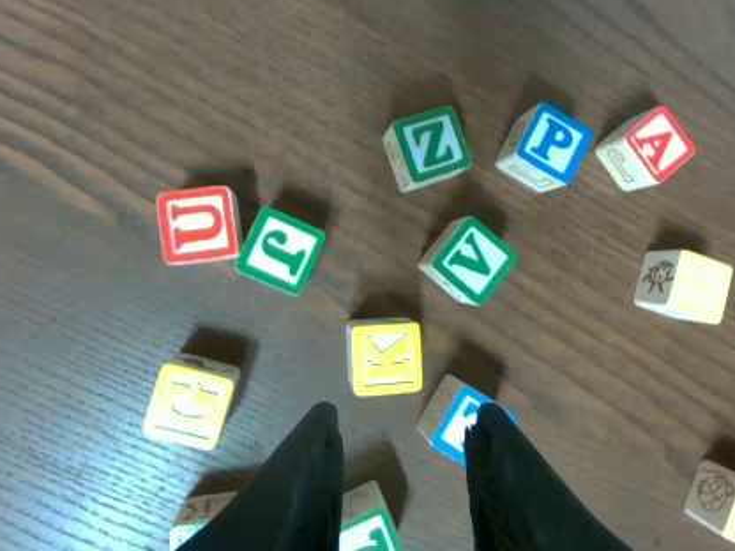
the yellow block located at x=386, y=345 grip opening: 3.1 cm
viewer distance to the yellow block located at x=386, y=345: 25.0 cm
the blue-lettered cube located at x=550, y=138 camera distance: 26.9 cm
